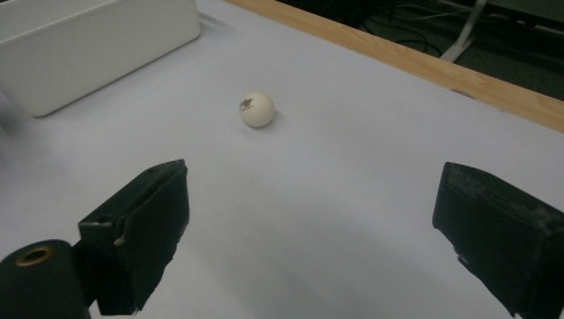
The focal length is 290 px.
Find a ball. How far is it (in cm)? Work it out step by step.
Location: (257, 108)
Opposite edges: (244, 122), (269, 97)
Span in pixels = sqrt((269 - 244)^2 + (122 - 97)^2) = 35 px
Real span ≈ 3.8 cm
Distance = focal length * real span / span in pixels = 290 * 3.8 / 35 = 31.5 cm
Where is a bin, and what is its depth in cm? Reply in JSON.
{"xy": [93, 40], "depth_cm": 34.4}
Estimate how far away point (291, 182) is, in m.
0.294
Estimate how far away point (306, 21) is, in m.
0.533
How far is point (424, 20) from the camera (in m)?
1.841
